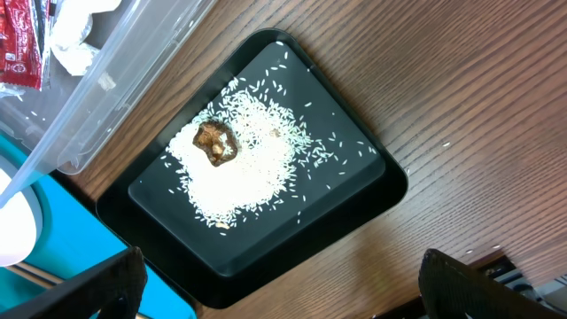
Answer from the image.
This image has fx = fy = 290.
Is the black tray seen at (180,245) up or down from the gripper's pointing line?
Down.
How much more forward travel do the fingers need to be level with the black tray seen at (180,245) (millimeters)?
201 millimeters.
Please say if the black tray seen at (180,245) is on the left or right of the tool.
Left.
